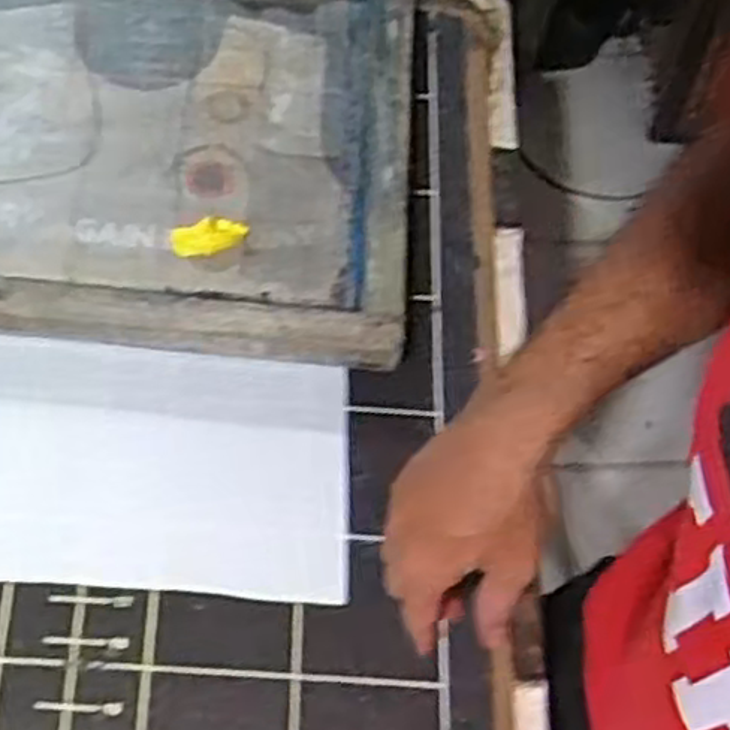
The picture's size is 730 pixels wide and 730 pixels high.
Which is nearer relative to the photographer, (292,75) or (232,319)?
(232,319)

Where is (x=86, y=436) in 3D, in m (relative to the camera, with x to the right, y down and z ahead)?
(-0.207, 0.053, 0.720)

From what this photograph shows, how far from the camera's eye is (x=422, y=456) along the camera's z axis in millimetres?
537

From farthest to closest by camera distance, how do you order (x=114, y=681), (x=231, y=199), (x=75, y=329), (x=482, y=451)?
(x=231, y=199), (x=75, y=329), (x=114, y=681), (x=482, y=451)

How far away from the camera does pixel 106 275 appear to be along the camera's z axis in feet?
2.522

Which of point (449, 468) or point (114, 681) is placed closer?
point (449, 468)

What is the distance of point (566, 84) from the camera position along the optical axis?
1925 mm

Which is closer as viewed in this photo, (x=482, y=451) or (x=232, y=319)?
(x=482, y=451)

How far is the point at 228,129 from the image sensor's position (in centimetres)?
85.3

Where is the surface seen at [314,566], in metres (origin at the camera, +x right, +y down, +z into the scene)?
(-0.036, 0.142, 0.698)

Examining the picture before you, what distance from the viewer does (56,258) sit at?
0.771 metres

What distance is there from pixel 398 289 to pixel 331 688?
0.960 feet

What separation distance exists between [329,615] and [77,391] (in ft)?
0.826

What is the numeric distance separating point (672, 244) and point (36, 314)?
1.468 ft

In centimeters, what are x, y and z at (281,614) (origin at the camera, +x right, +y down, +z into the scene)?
(-5.8, 17.3, 68.1)

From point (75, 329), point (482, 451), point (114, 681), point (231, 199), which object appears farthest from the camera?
point (231, 199)

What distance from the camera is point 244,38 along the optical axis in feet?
2.926

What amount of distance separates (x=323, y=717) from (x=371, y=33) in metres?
0.590

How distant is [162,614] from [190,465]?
0.357 ft

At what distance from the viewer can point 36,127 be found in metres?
0.823

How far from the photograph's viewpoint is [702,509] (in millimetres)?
367

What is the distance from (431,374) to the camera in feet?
2.569

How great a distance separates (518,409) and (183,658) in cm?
31.0
